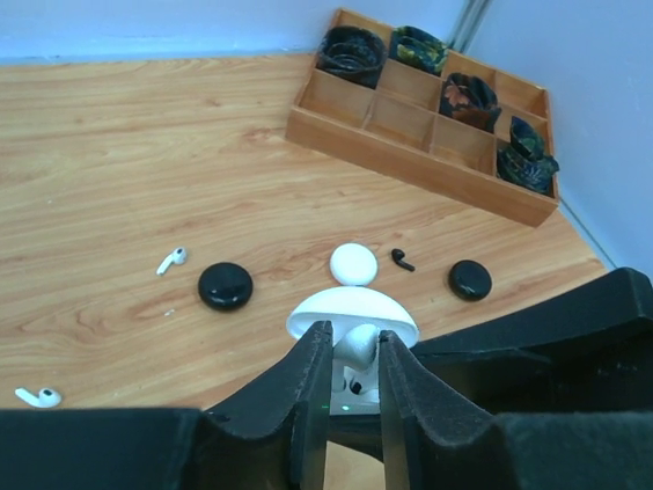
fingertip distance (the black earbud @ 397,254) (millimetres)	354
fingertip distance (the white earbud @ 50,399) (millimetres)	297
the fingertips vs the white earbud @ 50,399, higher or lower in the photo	higher
